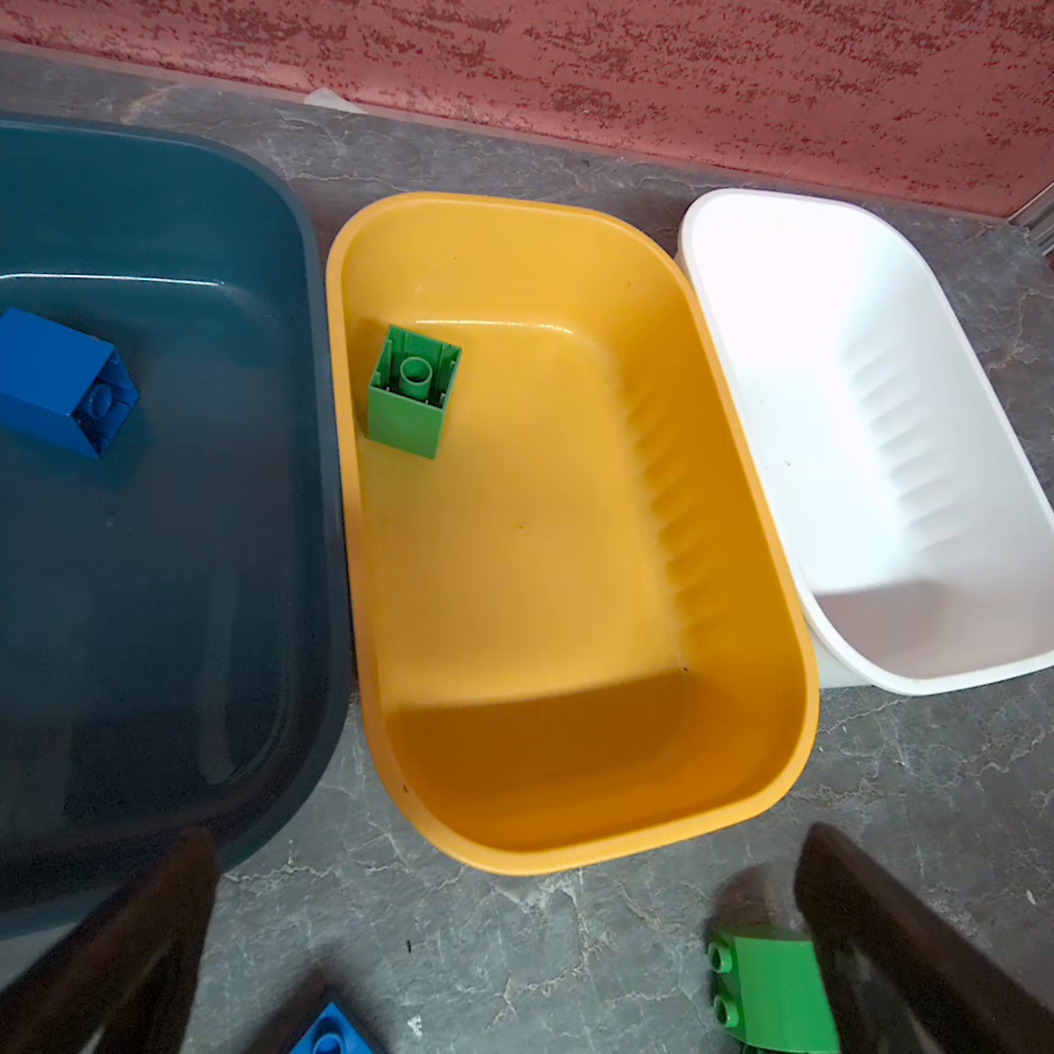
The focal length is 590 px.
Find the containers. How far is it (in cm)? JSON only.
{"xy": [537, 594], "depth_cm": 26.7}
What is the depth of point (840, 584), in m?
0.32
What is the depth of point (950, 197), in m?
0.53
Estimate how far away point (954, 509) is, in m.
0.32
